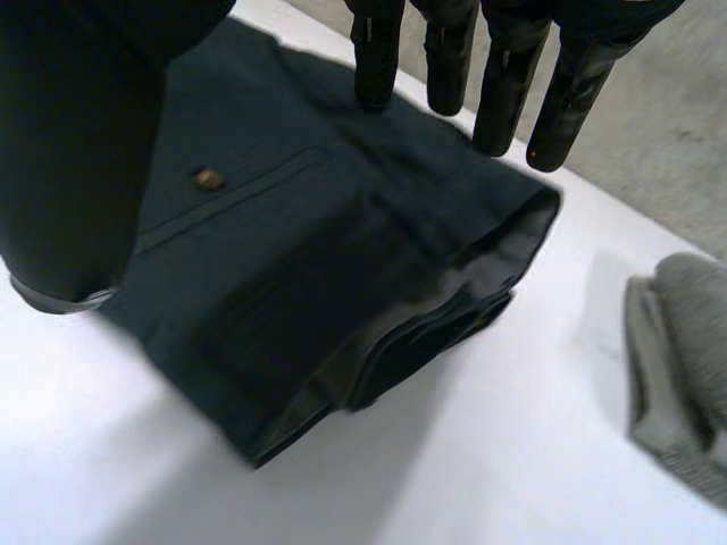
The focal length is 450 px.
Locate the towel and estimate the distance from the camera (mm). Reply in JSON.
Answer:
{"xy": [682, 363], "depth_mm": 284}

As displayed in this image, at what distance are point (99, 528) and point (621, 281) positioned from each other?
0.43m

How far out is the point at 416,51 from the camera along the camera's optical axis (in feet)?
2.20

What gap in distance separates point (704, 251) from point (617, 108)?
0.736 ft

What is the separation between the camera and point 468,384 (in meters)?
0.23

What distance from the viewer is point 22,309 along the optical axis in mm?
173

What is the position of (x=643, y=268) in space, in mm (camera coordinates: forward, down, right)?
(455, 0, 291)

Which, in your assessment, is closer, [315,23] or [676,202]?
[676,202]

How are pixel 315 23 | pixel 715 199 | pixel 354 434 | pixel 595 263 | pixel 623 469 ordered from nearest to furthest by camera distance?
pixel 354 434, pixel 623 469, pixel 595 263, pixel 715 199, pixel 315 23

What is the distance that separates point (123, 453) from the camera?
0.15m

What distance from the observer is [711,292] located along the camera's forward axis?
1.037 ft

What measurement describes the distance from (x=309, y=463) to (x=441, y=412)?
0.07m

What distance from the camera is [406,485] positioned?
0.18m

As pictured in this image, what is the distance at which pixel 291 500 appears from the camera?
0.16 meters

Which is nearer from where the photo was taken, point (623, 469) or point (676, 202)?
point (623, 469)

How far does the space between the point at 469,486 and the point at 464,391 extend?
50mm

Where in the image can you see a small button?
[207, 177]

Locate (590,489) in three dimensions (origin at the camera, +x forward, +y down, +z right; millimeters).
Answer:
(213, 106, 111)

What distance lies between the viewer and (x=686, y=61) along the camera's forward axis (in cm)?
52.3
